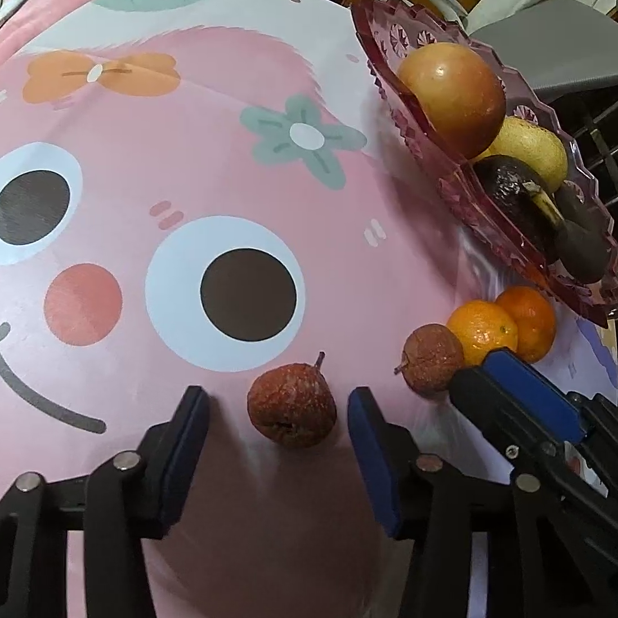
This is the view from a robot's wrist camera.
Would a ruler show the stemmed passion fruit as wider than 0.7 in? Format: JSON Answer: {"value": true}
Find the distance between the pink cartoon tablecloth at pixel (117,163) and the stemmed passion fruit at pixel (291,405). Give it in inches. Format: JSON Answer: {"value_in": 5.3}
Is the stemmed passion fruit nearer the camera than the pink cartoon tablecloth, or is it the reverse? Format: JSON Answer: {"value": "stemmed passion fruit"}
